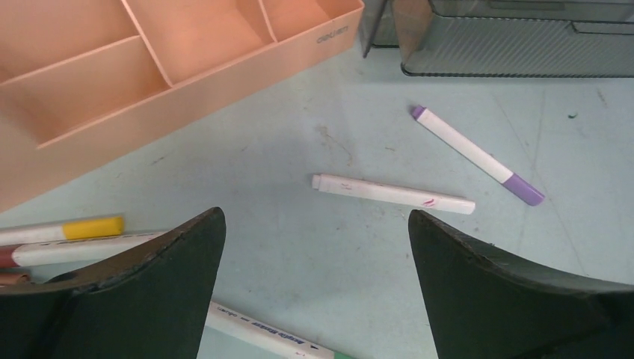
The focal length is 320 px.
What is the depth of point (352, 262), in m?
0.220
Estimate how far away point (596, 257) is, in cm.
24.6
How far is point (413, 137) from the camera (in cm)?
26.5
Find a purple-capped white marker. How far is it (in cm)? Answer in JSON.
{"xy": [511, 181], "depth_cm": 25.3}
